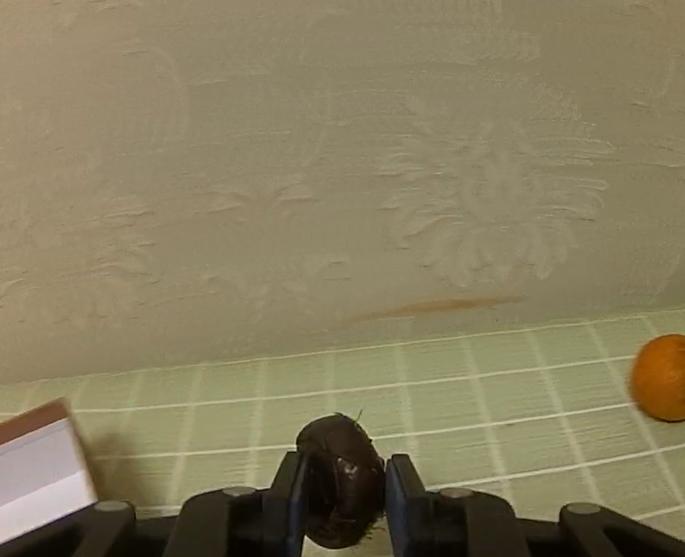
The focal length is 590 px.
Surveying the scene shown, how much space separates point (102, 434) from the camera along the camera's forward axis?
0.30m

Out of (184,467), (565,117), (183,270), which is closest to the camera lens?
(184,467)

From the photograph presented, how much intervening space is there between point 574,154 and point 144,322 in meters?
0.28

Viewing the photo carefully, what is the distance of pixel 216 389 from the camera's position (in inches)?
12.53

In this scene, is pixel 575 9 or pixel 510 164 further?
pixel 510 164

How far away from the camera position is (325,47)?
0.28 m

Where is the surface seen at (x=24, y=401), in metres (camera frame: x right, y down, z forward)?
(-0.198, 0.073, 0.323)

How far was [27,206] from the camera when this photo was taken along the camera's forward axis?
31.5 cm

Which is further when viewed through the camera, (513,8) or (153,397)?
(153,397)

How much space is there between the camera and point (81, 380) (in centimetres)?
34.1

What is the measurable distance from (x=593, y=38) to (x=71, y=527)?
1.032 feet

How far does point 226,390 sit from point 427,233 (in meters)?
0.14

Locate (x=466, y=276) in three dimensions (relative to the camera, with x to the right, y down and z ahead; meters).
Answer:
(0.073, -0.002, 0.345)

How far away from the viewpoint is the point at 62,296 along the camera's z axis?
1.128ft

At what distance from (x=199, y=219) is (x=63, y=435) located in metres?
0.14

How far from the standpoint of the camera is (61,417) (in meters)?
0.25

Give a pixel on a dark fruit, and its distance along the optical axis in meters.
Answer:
[341, 480], 0.141 meters

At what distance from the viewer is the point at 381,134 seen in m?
0.30
